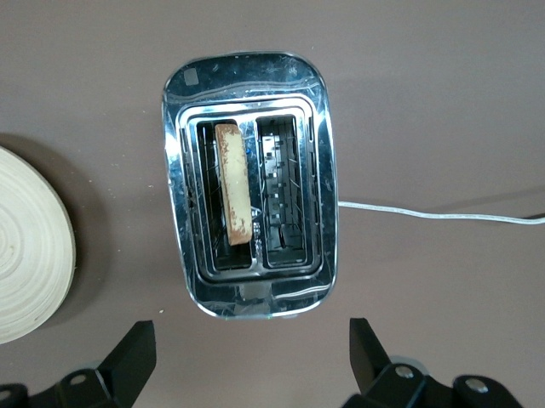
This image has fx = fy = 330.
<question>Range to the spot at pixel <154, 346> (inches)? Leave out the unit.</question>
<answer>5.9</answer>
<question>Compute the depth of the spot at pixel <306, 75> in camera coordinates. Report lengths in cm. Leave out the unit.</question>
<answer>28.0</answer>
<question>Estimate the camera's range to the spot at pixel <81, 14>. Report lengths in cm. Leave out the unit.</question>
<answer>42.8</answer>
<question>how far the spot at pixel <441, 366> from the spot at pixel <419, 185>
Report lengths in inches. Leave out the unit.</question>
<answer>12.2</answer>
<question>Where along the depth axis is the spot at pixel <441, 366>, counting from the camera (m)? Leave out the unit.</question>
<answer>0.543</answer>
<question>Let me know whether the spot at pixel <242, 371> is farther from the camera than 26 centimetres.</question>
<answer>yes</answer>
